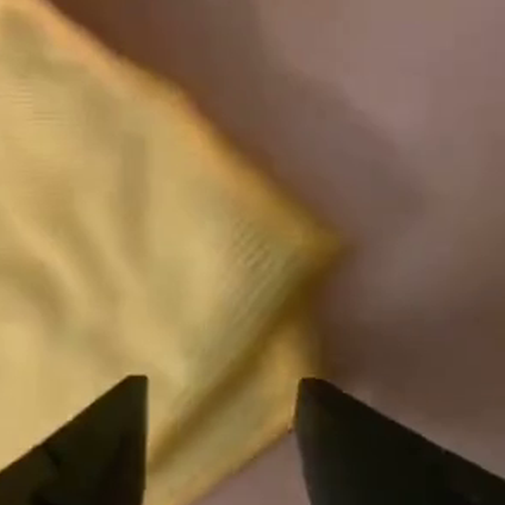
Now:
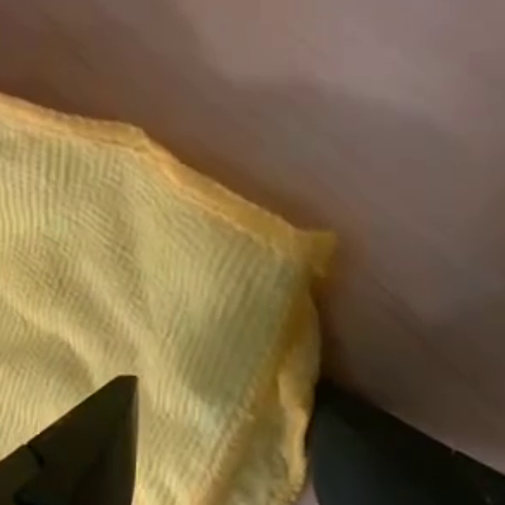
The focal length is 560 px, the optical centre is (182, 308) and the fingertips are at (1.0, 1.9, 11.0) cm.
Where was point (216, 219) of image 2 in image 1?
[236, 197]
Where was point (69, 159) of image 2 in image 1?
[107, 100]
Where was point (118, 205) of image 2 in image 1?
[140, 157]
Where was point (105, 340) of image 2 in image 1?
[96, 279]
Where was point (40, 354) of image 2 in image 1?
[25, 275]
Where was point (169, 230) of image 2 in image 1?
[186, 190]
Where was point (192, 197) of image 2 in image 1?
[216, 171]
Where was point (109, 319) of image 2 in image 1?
[104, 260]
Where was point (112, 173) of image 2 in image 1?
[144, 125]
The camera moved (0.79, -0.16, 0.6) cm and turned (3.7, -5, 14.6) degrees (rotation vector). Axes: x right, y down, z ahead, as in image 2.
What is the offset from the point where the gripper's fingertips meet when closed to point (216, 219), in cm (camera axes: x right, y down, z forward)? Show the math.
In image 1: (236, 197)
Lens distortion: small
Without the rotation = (236, 197) rotated by (-3.7, 5, -14.6) degrees = (259, 217)
Shift in x = 259 - 216 = 43 px
Pixels from centre = 259 - 182 = 77 px
Depth = (focal length * move right - pixels from centre * move ahead) / shift = (560 * 0.79 - 77 * 0.6) / 43 = (442.4 - 46.2) / 43 = 396.2 / 43 = 9.2 cm
Right of the camera = (x - centre x) * depth / focal length = (216 - 182) * 9.2 / 560 = 0.6 cm
Down from the camera = (y - centre y) * depth / focal length = (219 - 308) * 9.2 / 560 = -1.5 cm
From the fingertips = (right, down, depth) - fingertips = (0.6, -1.5, 9.2) - (1.0, 1.9, 11.0) = (-0.4, -3.4, -1.8) cm
Between the fingers? no
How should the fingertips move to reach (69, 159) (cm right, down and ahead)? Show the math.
In image 1: (107, 100)
Lens distortion: small
Without the rotation = (107, 100) rotated by (-3.7, 5, -14.6) degrees = (113, 161)
Shift in x = 113 - 69 = 44 px
Pixels from centre = 113 - 182 = -69 px
Depth = (focal length * move right - pixels from centre * move ahead) / shift = (560 * 0.79 - (-69) * 0.6) / 44 = (442.4 - (-41.4)) / 44 = 483.8 / 44 = 11.0 cm
Right of the camera = (x - centre x) * depth / focal length = (69 - 182) * 11.0 / 560 = -2.2 cm
Down from the camera = (y - centre y) * depth / focal length = (159 - 308) * 11.0 / 560 = -2.9 cm
From the fingertips = (right, down, depth) - fingertips = (-2.2, -2.9, 11.0) - (1.0, 1.9, 11.0) = (-3.2, -4.8, 0.0) cm
Between the fingers? no
